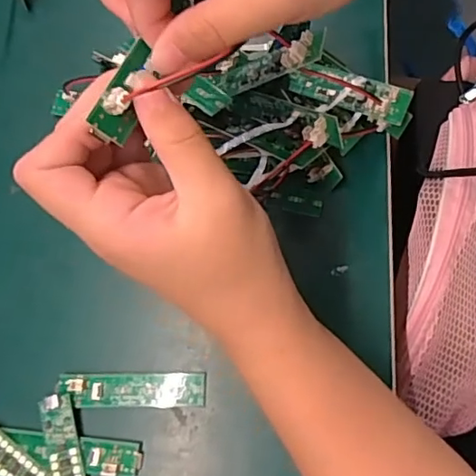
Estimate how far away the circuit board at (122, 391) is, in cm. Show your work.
Edge pixels: (57, 390), (205, 390)
Real size: about 8.4 cm
Apparent size = 205 - 57 = 148 px
Focal length: about 550 px
Depth = focal length * real size / apparent size = 550 * 8.4 / 148 = 31.2 cm
